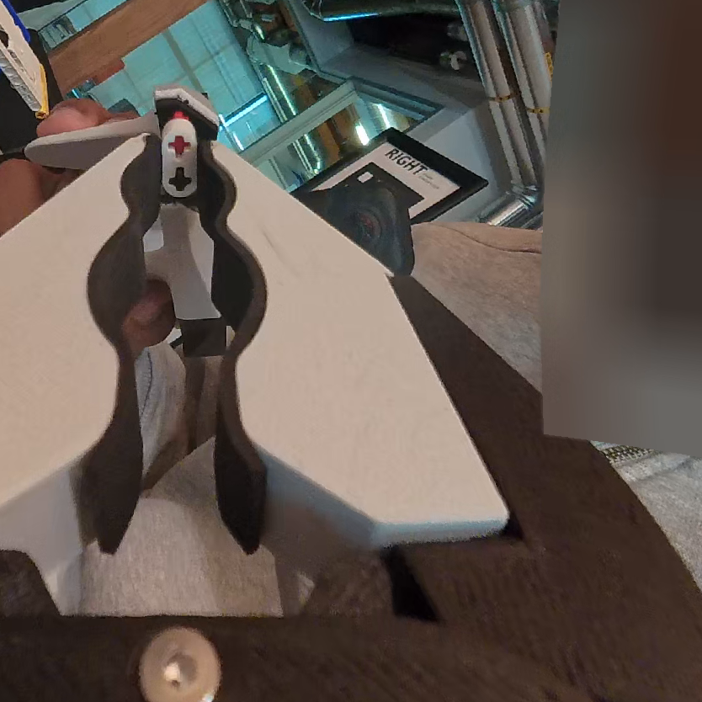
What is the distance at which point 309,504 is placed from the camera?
7.3cm

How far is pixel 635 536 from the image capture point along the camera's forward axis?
0.08 metres

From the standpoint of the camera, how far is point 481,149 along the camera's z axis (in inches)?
145.88

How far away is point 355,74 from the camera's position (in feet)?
14.15

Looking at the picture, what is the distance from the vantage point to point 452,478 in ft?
0.25

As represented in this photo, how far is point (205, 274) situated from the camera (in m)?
0.17
